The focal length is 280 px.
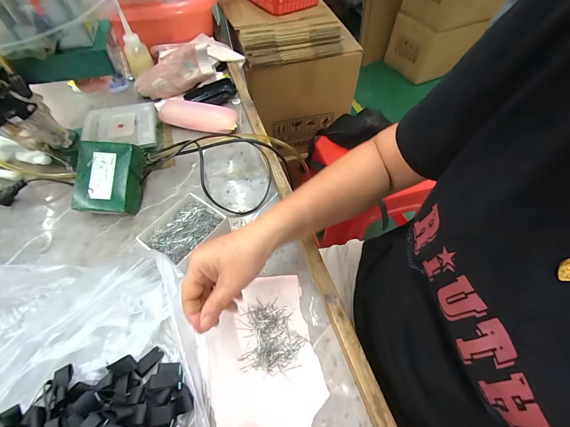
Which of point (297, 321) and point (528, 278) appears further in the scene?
point (297, 321)

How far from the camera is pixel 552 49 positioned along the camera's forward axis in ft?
0.564

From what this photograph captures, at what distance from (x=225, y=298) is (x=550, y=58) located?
30.8cm

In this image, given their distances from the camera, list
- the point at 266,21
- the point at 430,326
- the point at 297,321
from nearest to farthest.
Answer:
the point at 430,326 < the point at 297,321 < the point at 266,21

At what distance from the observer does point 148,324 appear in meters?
0.329

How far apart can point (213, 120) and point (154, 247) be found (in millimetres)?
276

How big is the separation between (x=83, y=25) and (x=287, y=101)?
51.6 centimetres

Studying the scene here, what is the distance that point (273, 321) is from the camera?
35.3 cm

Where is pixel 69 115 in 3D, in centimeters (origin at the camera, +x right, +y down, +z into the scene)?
(-45.3, -20.7, 58.2)

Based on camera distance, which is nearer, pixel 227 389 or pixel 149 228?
pixel 227 389

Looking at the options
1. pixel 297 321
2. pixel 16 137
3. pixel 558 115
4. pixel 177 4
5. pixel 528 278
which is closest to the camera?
pixel 558 115

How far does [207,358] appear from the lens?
32.9 cm

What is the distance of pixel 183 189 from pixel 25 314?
25.4 cm

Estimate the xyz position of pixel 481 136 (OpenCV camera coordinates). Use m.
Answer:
(0.151, -0.059, 0.213)

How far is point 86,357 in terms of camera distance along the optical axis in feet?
1.057

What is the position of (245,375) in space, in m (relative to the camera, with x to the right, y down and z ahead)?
(-0.045, 0.187, 0.318)

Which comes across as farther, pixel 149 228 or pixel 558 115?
pixel 149 228

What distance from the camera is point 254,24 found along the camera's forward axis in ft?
2.140

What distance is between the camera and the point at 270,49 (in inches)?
25.57

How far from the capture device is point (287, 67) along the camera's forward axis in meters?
0.692

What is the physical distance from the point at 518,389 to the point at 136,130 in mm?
573

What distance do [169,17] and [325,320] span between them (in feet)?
2.177

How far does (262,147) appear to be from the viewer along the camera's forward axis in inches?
18.92
